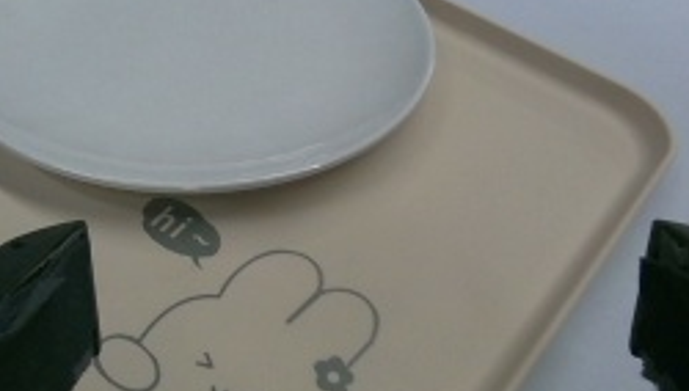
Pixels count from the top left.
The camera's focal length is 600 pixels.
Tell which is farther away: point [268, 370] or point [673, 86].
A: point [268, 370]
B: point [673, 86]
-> B
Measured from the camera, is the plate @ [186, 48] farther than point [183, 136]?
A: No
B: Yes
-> B
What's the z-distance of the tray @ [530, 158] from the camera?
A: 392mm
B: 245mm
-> B
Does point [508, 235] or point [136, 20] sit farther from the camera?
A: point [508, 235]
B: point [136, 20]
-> B
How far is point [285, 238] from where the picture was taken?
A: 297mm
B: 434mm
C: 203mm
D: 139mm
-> C
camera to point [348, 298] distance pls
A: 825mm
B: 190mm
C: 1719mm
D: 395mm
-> B
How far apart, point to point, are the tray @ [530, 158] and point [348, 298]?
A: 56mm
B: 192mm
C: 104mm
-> C
